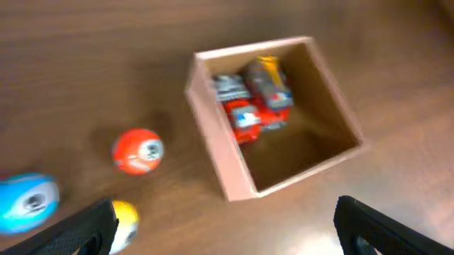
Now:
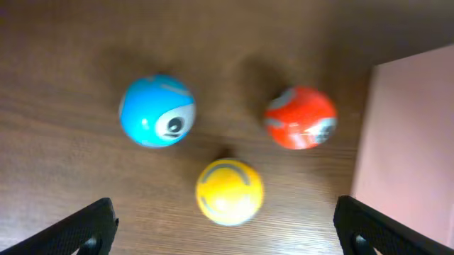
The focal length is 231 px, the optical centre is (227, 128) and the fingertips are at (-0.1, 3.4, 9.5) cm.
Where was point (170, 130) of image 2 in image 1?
[30, 207]
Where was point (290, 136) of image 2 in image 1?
[131, 165]
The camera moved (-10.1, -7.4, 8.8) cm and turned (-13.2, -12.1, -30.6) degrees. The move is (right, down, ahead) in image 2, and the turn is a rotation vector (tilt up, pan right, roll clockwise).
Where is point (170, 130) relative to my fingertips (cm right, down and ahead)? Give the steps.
Same point in image 1: (30, 207)
Lens distortion: small
Without the rotation = (30, 207) rotated by (13.2, 12.1, 30.6) degrees = (103, 64)
Disparity in x = 103 − 170 = -67 px
Pixels from centre = 103 − 227 = -124 px
Depth = (focal length × move right − pixels from centre × move ahead) / disparity = (231 × (-10.1) − (-124) × 8.8) / (-67) = (-2333.1 − (-1091.2)) / (-67) = -1241.9 / (-67) = 18.5 cm
Right of the camera = (x − centre x) × depth / focal length = (170 − 227) × 18.5 / 231 = -4.6 cm
Down from the camera = (y − centre y) × depth / focal length = (130 − 128) × 18.5 / 231 = 0.2 cm
Offset = (right, down, depth) − fingertips = (-4.6, 0.2, 18.5) − (-0.1, 3.4, 9.5) = (-4.5, -3.2, 9.0) cm
Between the fingers? no
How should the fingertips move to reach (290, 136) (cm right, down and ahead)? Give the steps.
Same point in image 1: (131, 165)
Lens distortion: small
Without the rotation = (131, 165) rotated by (13.2, 12.1, 30.6) degrees = (190, 74)
Disparity in x = 190 − 290 = -100 px
Pixels from centre = 190 − 227 = -37 px
Depth = (focal length × move right − pixels from centre × move ahead) / disparity = (231 × (-10.1) − (-37) × 8.8) / (-100) = (-2333.1 − (-325.6)) / (-100) = -2007.5 / (-100) = 20.1 cm
Right of the camera = (x − centre x) × depth / focal length = (290 − 227) × 20.1 / 231 = 5.5 cm
Down from the camera = (y − centre y) × depth / focal length = (136 − 128) × 20.1 / 231 = 0.7 cm
Offset = (right, down, depth) − fingertips = (5.5, 0.7, 20.1) − (-0.1, 3.4, 9.5) = (5.6, -2.7, 10.6) cm
Between the fingers? no
